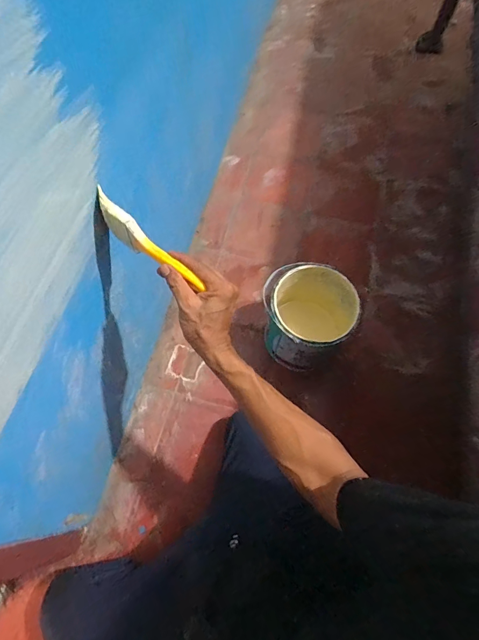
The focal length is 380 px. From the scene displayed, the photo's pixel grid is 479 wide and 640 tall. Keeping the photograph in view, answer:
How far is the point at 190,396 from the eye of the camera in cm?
86.0

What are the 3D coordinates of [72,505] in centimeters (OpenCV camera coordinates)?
(-29.1, 32.4, 64.5)

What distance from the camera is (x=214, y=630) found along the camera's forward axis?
0.47 metres

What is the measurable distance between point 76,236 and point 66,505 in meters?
0.45

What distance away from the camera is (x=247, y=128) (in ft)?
3.89

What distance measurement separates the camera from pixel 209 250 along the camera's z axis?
3.328ft

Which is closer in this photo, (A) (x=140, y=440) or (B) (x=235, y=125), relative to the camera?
(A) (x=140, y=440)

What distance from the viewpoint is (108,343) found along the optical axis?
64.8cm

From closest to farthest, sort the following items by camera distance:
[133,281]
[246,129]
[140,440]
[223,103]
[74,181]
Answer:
1. [74,181]
2. [133,281]
3. [140,440]
4. [223,103]
5. [246,129]

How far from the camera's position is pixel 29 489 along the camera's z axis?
0.50 metres

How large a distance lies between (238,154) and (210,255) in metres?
0.37

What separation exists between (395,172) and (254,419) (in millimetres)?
900

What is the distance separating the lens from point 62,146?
424mm

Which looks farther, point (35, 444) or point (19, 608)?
point (19, 608)

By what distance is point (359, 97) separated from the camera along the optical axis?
132.1 centimetres

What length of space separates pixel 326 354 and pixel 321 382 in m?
0.07

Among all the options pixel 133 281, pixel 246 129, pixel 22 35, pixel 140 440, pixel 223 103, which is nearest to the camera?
pixel 22 35

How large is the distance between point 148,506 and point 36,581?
0.25 metres

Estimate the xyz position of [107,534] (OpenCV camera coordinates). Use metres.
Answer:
(-0.264, 0.428, 0.735)

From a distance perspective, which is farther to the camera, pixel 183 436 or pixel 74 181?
pixel 183 436

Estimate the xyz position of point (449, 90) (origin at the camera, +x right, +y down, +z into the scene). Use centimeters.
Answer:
(63.1, -68.5, 115.4)

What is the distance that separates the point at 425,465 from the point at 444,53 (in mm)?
1347

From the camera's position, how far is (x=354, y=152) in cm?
113.3
